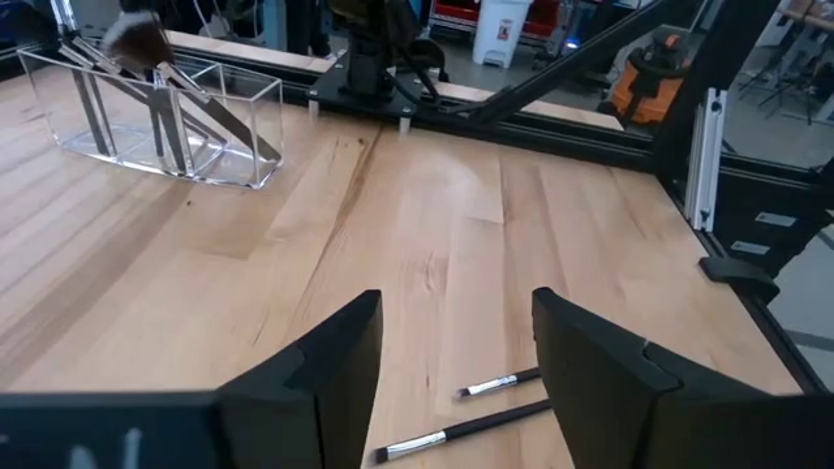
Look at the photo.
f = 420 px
Camera's view: is leftward or rightward the way to push the brush near x=134, y=41 so it ends up touching the silver ferrule near x=421, y=443?
Rightward

Does a tool sliding straight from the brush near x=134, y=41 to the silver ferrule near x=421, y=443 move toward the image's right edge?
Yes

